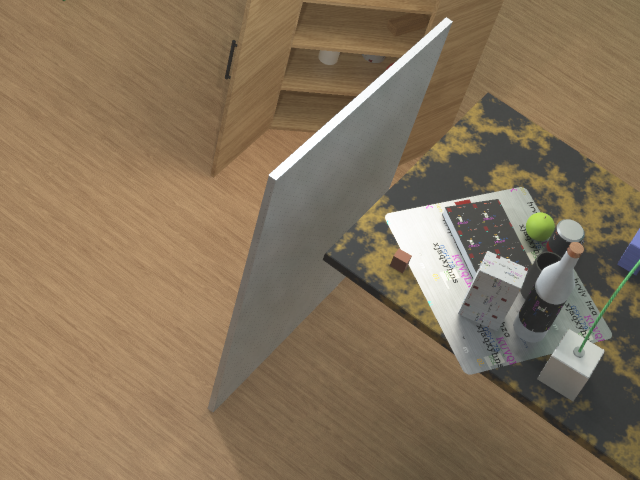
Q1. Has the block @ 400,260 got more than 2 meters of space between it and the camera?
A1. yes

Q2. Has the book @ 484,233 got more than 2 meters of space between it and the camera?
A2. yes

Q3. Has pixel 434,356 got more than 2 meters of space between it and the camera?
A3. yes

Q4. Has the bottle @ 547,296 got more than 4 meters of space between it and the camera?
A4. no

